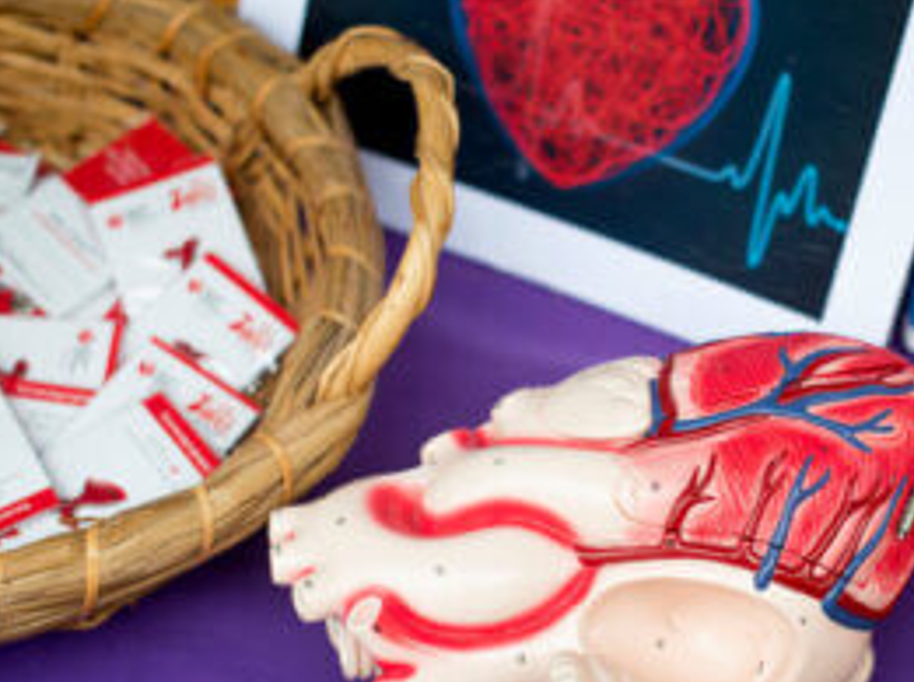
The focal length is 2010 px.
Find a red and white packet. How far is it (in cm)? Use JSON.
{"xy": [33, 361], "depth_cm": 68.5}
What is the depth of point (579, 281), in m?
0.749
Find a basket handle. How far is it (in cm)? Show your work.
Position in the image: (421, 194)
Edge pixels: (365, 389), (400, 36)
Size in pixels = sqrt((400 - 365)^2 + (389 - 36)^2) = 355 px
Physical size ≈ 11.0 cm
Depth = focal length * physical size / size in pixels = 2010 * 11.0 / 355 = 62.3 cm
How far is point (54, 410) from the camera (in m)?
0.674
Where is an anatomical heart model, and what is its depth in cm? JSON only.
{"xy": [635, 547], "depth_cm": 58.3}
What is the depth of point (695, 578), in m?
0.588
